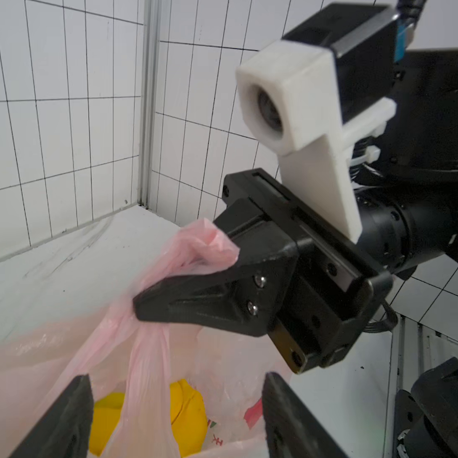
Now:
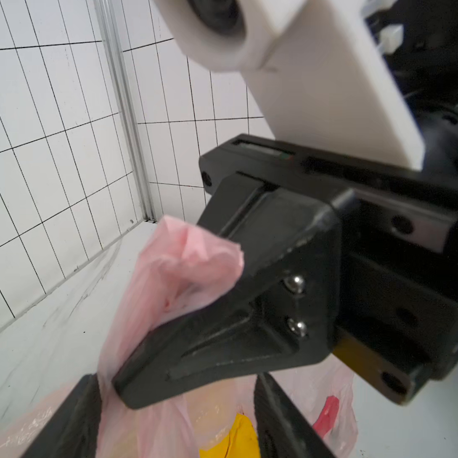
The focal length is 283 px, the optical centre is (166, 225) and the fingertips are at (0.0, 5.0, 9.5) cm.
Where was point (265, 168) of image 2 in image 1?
[267, 203]
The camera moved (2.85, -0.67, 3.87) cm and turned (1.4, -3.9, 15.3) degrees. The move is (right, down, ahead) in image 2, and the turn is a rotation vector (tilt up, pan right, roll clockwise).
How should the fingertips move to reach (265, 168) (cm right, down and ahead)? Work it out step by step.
Match in image 1: (267, 203)
Lens distortion: small, but non-square pixels can throw off triangulation
Depth: about 10.5 cm
Right of the camera = (x - centre x) * depth / focal length = (265 - 166) * 10.5 / 283 = 3.7 cm
Down from the camera = (y - centre y) * depth / focal length = (168 - 225) * 10.5 / 283 = -2.1 cm
From the fingertips = (right, down, depth) - fingertips = (3.7, -2.1, 10.5) - (0.0, 5.0, 9.5) = (3.7, -7.1, 1.0) cm
Between the fingers? no
